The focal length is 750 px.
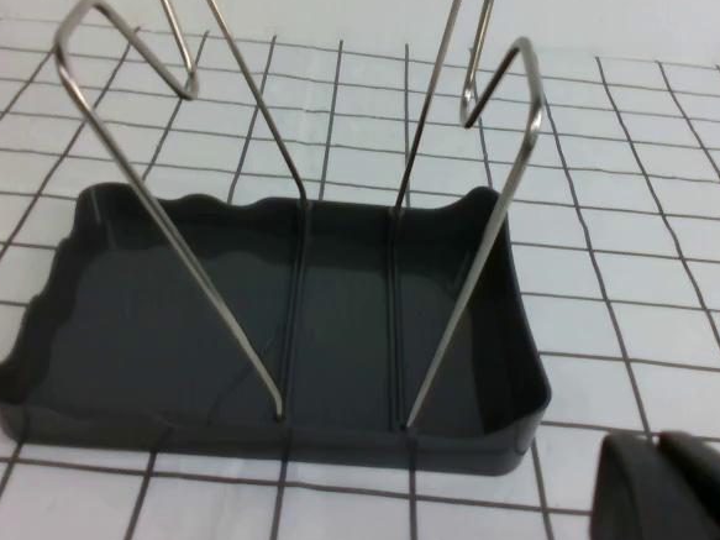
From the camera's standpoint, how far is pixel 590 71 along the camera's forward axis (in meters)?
0.555

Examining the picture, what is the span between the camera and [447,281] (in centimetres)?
37.1

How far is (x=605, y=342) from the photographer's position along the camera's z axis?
0.351 m

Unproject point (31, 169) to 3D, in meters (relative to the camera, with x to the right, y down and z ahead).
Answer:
(-0.176, -0.053, 0.403)

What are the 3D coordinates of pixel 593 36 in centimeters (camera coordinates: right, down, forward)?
(17.1, -17.1, 55.9)

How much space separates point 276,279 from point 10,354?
12.0 centimetres

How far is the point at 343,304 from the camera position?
35.1cm

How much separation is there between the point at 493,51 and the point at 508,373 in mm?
320

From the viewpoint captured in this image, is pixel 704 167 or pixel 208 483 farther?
pixel 704 167

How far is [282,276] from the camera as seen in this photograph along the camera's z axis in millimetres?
361

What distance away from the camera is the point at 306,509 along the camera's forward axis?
0.270 m

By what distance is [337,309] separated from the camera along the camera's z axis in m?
0.348

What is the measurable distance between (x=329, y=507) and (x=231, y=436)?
4.4 cm

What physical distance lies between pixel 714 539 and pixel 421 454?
197mm

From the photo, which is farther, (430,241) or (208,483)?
(430,241)

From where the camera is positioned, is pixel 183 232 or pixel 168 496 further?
pixel 183 232

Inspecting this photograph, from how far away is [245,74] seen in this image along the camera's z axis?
49.7 centimetres

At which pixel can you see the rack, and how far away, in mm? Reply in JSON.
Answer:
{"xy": [269, 440], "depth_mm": 273}
